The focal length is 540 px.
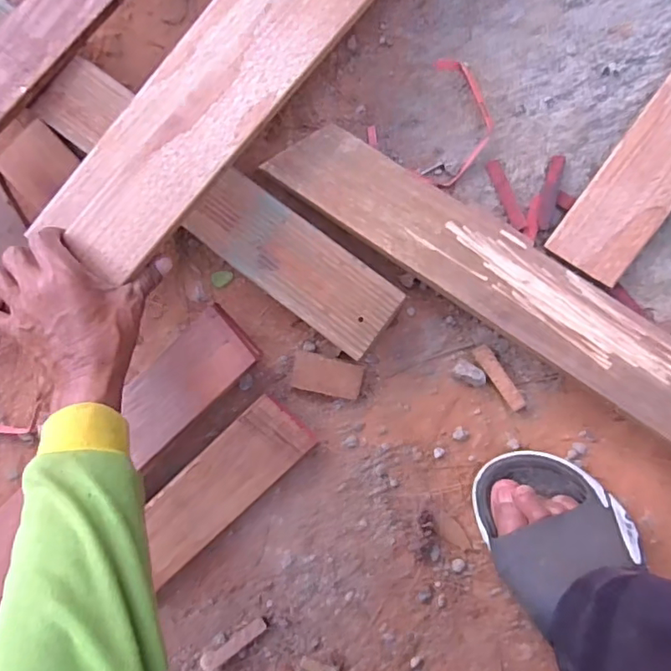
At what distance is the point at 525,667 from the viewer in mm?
472

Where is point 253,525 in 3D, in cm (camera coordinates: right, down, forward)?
(-7.6, 17.7, 50.6)

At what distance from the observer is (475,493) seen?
1.560 feet

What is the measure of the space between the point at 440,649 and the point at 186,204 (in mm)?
442

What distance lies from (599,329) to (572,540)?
6.60 inches

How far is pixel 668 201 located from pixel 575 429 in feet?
0.665

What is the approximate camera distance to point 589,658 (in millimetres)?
362

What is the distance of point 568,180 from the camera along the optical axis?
470 millimetres

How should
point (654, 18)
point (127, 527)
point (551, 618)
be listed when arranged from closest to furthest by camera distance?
point (127, 527), point (551, 618), point (654, 18)

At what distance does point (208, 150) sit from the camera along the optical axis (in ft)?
1.398

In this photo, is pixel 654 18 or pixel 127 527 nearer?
pixel 127 527

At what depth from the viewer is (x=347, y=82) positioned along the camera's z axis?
50.2 cm

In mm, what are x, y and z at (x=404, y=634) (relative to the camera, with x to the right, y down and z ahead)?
(62, 271, 492)

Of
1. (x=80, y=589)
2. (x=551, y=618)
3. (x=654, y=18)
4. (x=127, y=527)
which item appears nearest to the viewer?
(x=80, y=589)

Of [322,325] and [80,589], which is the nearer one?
[80,589]

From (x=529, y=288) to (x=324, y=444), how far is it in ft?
0.750

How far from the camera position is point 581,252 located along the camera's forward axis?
456 millimetres

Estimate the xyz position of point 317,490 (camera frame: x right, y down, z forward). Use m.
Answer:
(-0.017, 0.145, 0.507)

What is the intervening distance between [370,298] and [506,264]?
113 mm

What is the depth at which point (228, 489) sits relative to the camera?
1.604 feet

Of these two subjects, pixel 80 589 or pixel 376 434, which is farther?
pixel 376 434

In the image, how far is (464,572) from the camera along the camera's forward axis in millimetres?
481

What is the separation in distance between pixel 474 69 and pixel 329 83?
0.131 m
